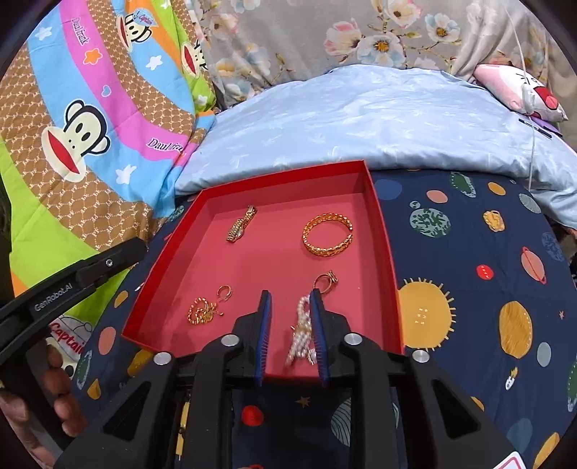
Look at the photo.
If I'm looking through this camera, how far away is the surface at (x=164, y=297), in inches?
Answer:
The surface at (x=164, y=297) sits about 9.1 inches away.
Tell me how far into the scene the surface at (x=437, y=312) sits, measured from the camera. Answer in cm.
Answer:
Around 15.4 centimeters.
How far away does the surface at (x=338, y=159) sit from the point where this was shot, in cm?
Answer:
Maybe 31.2 centimeters.
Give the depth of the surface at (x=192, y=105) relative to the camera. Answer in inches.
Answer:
About 23.3 inches.
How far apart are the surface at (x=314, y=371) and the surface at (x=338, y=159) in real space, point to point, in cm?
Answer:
I'd say 28.0 centimeters.
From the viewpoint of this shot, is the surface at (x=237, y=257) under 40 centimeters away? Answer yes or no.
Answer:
yes
